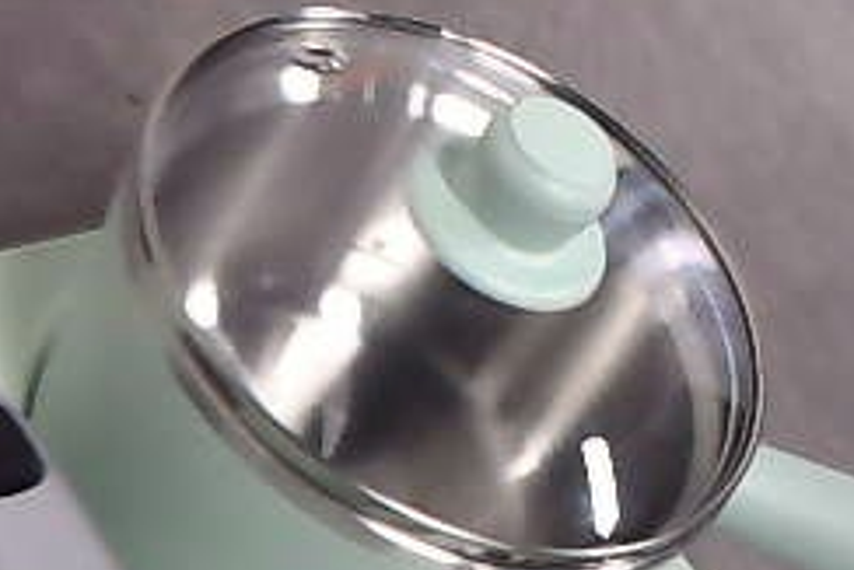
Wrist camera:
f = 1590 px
Q1. Depth to the lid, please. Reply in plain English.
A1. Depth: 33.3 cm.

Q2. Longest visible extent of the lid? Reply in plain English.
A2. Around 15.2 cm long.

